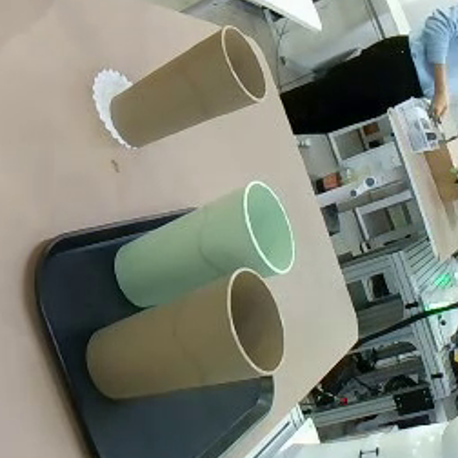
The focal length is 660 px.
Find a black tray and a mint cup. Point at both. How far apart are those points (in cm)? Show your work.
Black tray: at (157, 442), depth ≈ 61.4 cm
Mint cup: at (242, 229), depth ≈ 55.4 cm
Offset across the image ≈ 21.5 cm
Depth offset = 61.4 - 55.4 = 6.0 cm
Total distance = sqrt(offset across the image^2 + depth offset^2) = sqrt(21.5^2 + 6.0^2) = 22.3 cm
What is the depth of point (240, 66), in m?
0.676
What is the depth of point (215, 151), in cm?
88.9
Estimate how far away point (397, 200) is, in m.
3.030
